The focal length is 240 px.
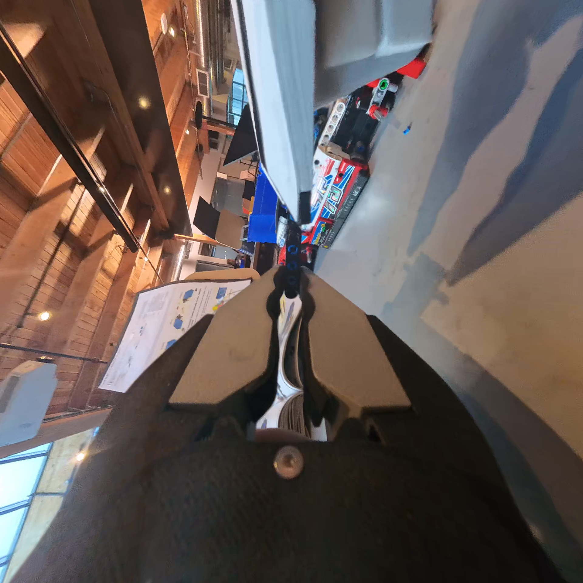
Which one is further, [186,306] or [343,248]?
[186,306]

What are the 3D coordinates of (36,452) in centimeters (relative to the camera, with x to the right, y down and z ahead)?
(-499.3, 315.3, 479.7)

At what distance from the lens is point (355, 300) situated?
20.4cm

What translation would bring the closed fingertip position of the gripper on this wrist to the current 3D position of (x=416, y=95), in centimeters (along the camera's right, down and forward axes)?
(8.5, -11.8, 1.3)

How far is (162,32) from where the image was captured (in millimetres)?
4724

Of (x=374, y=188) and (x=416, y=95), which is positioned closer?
(x=416, y=95)

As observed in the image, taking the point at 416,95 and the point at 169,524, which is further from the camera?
the point at 416,95

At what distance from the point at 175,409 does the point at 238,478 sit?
26mm

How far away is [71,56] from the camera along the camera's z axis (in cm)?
329.1

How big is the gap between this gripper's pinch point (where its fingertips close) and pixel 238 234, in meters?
2.143

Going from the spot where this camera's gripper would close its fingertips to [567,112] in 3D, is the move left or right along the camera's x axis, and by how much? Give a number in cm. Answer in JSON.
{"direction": "right", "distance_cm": 9.0}

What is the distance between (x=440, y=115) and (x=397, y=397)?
15.8 cm

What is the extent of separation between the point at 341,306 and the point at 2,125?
4.331 metres

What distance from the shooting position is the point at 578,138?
0.248ft

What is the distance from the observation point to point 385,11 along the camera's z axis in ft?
0.237

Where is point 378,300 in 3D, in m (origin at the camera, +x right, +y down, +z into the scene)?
(0.060, 0.006, 0.170)

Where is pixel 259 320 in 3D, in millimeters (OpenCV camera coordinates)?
(-12, 11, 93)

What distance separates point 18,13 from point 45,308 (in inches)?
132.18

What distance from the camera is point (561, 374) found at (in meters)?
0.070

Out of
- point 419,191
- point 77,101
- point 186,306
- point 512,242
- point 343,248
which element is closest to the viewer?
point 512,242

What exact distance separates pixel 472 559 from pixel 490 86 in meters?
0.163

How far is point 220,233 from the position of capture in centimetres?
207.8

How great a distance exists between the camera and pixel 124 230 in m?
4.552

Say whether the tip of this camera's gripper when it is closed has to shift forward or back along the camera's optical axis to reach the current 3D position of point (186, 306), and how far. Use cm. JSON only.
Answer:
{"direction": "forward", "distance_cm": 46.6}

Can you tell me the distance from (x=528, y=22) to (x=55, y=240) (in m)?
4.959

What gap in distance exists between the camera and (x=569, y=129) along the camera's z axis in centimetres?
7.8

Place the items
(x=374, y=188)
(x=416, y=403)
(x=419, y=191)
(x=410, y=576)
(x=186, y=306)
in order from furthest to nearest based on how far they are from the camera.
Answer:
(x=186, y=306) > (x=374, y=188) > (x=419, y=191) > (x=416, y=403) > (x=410, y=576)
